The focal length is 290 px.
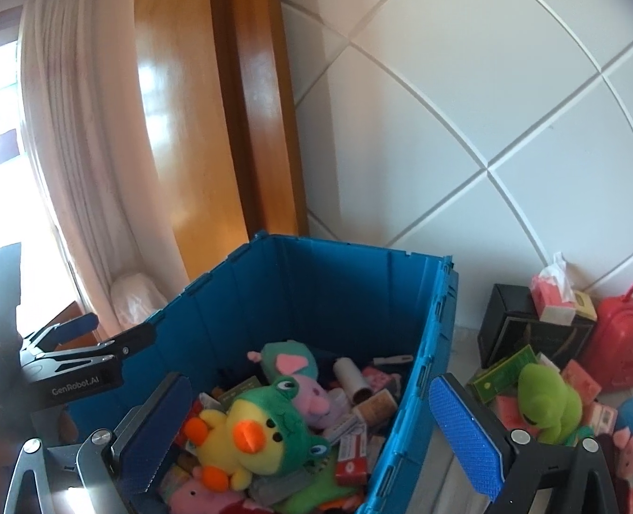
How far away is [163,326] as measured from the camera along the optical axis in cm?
40.5

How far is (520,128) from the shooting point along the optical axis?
0.463 metres

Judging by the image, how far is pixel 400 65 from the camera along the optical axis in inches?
20.34

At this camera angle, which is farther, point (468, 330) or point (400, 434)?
point (468, 330)

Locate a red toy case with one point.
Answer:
(631, 341)

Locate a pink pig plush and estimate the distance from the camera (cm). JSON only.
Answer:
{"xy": [204, 495], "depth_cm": 27.4}

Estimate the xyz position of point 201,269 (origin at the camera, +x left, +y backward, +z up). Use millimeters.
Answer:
(360, -858, -35)

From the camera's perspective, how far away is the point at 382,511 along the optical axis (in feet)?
0.499

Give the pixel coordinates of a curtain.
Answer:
[78, 158]

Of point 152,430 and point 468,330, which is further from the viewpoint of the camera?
point 468,330

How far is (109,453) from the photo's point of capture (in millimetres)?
54

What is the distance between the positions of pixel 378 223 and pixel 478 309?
36.3 cm

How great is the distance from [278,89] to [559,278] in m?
0.732

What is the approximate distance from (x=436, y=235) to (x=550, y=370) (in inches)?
16.29

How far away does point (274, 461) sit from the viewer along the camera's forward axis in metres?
0.289

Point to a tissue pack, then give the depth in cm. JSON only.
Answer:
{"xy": [552, 294], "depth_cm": 45.2}

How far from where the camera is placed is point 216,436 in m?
0.322

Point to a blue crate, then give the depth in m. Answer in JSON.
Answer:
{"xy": [345, 280], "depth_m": 0.597}

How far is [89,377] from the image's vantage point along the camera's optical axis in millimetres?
118

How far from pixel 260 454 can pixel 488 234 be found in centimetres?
64.8

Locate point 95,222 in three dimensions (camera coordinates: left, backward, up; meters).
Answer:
(0.992, -1.027, 0.187)

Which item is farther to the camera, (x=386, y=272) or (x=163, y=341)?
(x=386, y=272)

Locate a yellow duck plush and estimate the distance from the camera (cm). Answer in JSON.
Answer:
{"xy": [247, 444], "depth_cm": 28.5}
